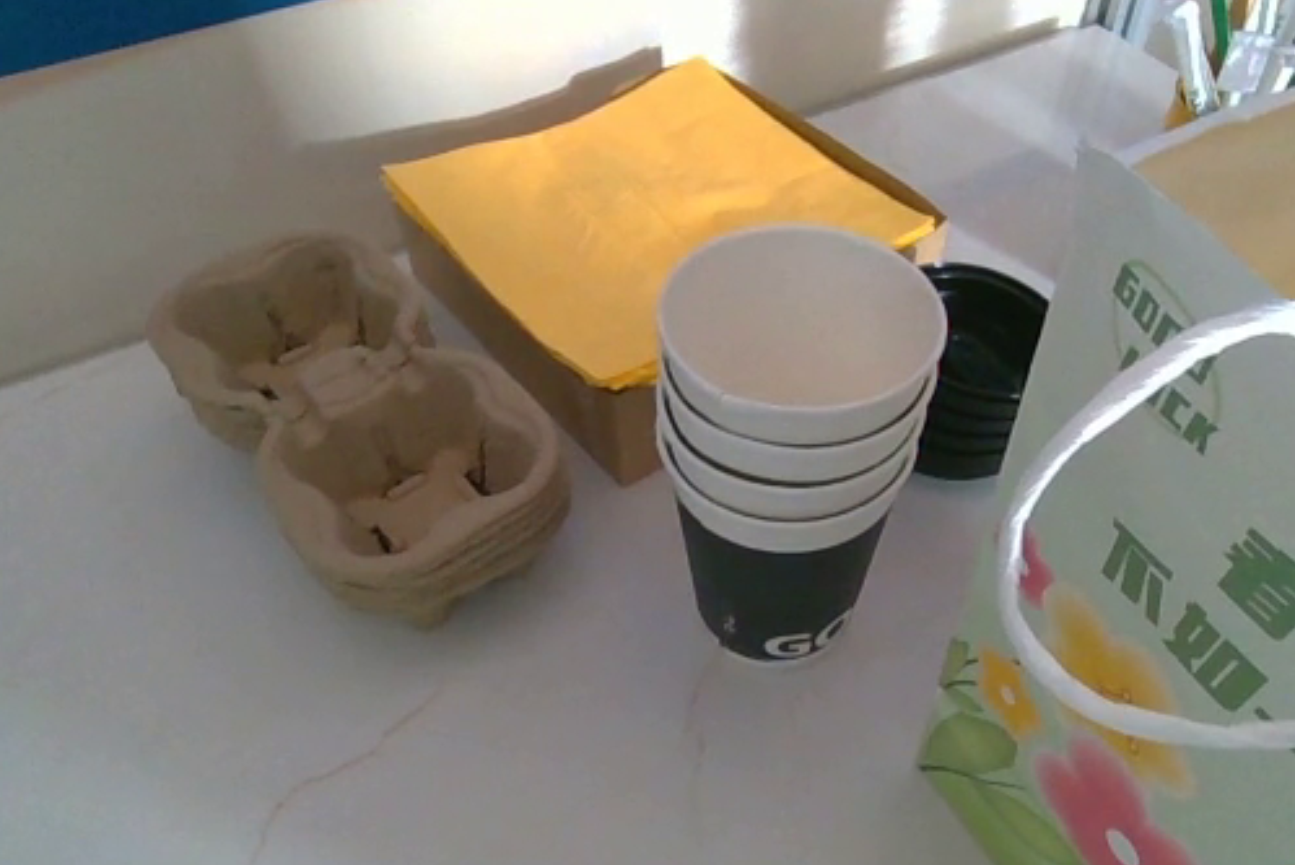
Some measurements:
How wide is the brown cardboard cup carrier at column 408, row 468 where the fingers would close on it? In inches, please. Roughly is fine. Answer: 4
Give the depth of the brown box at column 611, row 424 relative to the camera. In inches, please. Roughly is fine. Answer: 17
